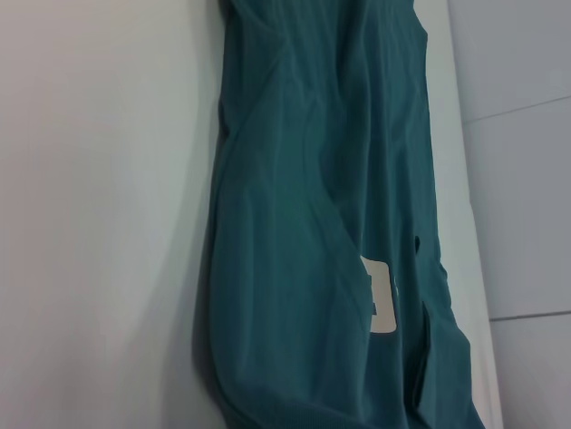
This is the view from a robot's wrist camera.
Of point column 418, row 121 and point column 296, row 251, the lower depth value goes to point column 296, row 251.
The estimated distance from point column 418, row 121 to point column 275, row 367 is 46cm.
The 3D distance between point column 164, row 277 and point column 296, row 251 comes to 10cm.
Point column 309, row 98 has a depth from the camera of 31cm.
The direct distance between point column 309, row 98 and point column 384, row 298 works out to 15cm.
Seen from the camera, point column 251, row 255 lies at a depth of 23cm.
From the lens, point column 384, row 298 is about 39cm away.
